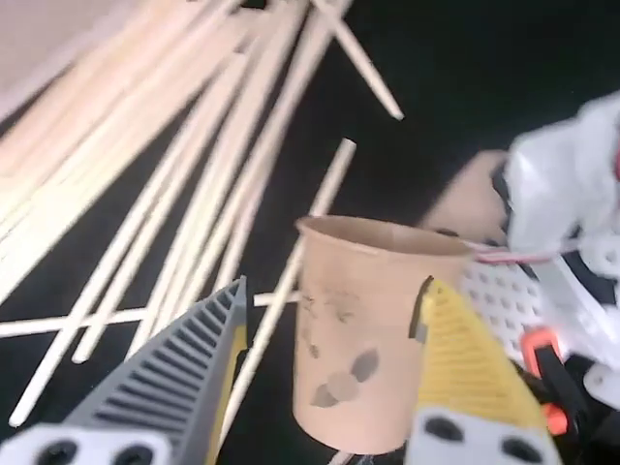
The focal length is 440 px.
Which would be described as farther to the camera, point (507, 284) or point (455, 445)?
point (507, 284)

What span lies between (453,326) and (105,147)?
0.180 m

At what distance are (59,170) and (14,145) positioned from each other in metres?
0.024

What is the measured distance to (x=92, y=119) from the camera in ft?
0.701

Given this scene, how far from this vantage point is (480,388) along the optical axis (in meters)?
0.087

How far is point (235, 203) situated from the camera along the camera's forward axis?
0.220 m

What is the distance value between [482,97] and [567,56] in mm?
56

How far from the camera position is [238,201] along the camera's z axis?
220 millimetres

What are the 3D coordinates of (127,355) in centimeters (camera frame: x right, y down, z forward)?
(-8.2, 6.2, 21.2)

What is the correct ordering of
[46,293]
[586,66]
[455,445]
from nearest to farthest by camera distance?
1. [455,445]
2. [46,293]
3. [586,66]

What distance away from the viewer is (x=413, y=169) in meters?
0.235

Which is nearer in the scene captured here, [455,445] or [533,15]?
[455,445]

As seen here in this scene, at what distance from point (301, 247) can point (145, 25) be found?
13.0cm

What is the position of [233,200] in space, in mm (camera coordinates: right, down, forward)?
(-32, -13, 220)

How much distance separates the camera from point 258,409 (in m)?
0.221

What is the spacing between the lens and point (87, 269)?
21.2 centimetres

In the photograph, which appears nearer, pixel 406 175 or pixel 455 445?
pixel 455 445

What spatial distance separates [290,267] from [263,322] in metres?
0.030

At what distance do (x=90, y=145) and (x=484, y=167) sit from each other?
0.203m

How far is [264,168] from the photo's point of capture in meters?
0.224

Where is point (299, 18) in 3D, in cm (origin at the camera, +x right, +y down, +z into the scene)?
(0.1, -10.9, 23.2)

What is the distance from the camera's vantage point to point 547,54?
24.5 cm

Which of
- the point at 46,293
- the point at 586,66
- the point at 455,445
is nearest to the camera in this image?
the point at 455,445
